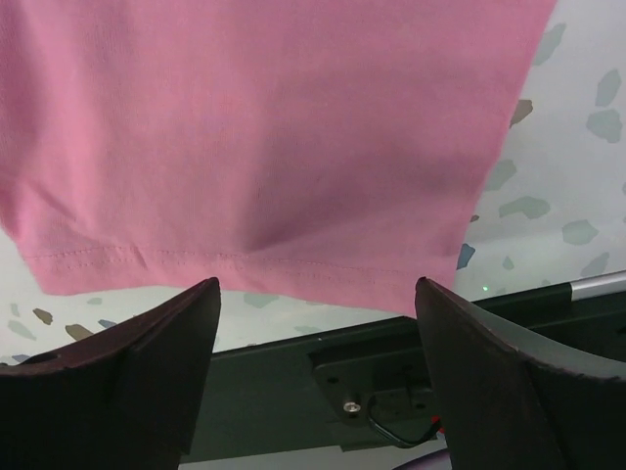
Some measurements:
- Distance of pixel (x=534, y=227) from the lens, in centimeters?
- 15.5 centimeters.
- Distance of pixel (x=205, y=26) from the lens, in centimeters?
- 11.3 centimeters.
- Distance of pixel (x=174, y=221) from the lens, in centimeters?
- 15.8 centimeters.
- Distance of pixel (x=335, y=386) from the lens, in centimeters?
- 21.5 centimeters.
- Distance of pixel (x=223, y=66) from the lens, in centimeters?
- 12.0 centimeters.
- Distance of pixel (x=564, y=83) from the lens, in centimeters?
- 12.0 centimeters.
